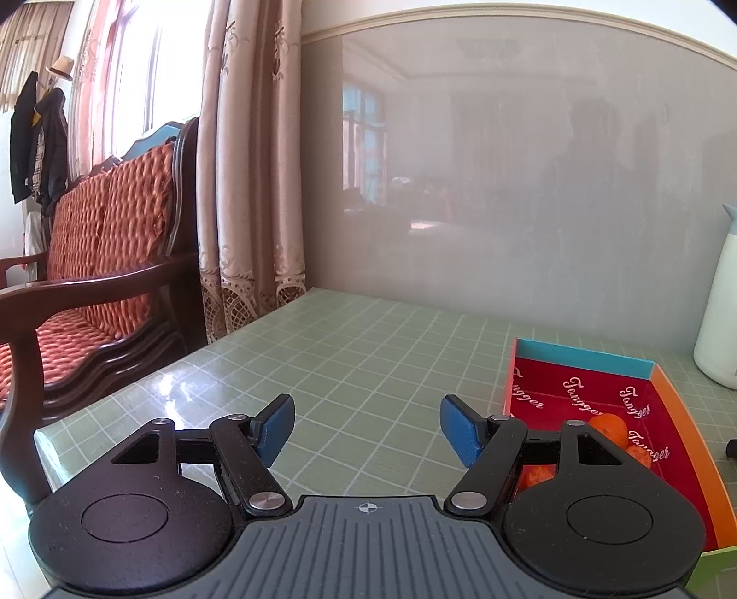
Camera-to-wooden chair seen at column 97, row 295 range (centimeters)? 45.9 centimeters.
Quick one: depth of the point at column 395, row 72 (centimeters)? 49.1 centimeters.
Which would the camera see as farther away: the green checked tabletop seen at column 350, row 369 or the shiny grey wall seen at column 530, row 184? The shiny grey wall.
